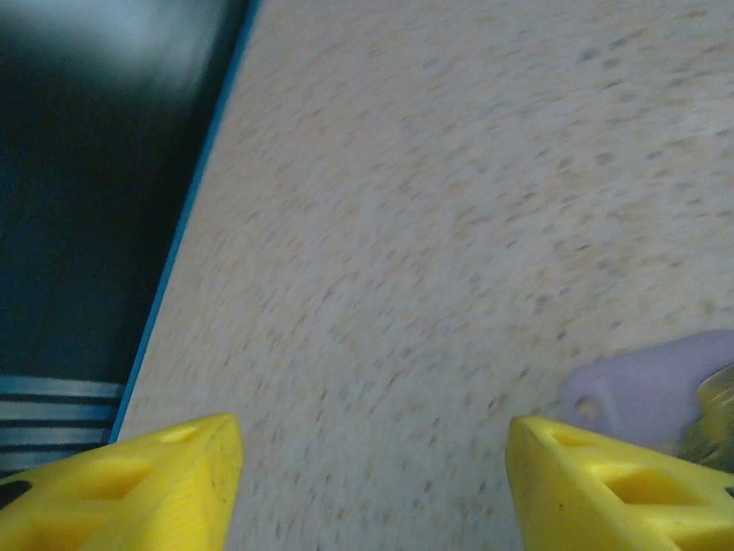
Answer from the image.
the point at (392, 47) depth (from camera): 21.3 cm
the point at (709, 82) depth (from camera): 12.0 cm
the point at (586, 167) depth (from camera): 13.7 cm
